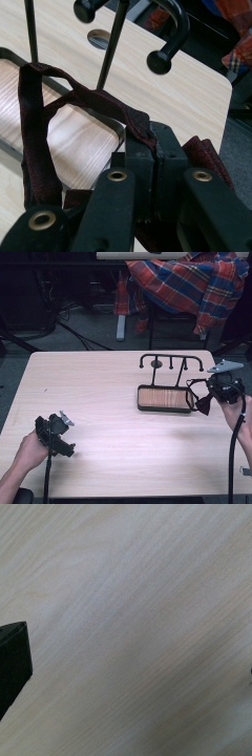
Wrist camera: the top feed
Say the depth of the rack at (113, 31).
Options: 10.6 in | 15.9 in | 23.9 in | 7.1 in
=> 7.1 in
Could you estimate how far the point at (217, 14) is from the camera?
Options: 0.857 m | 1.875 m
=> 0.857 m
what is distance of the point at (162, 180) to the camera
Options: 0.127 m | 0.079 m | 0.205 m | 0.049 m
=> 0.079 m
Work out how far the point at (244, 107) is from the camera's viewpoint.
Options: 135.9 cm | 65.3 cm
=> 135.9 cm
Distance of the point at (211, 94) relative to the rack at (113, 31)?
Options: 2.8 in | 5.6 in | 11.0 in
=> 11.0 in
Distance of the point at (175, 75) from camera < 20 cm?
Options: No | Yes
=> No
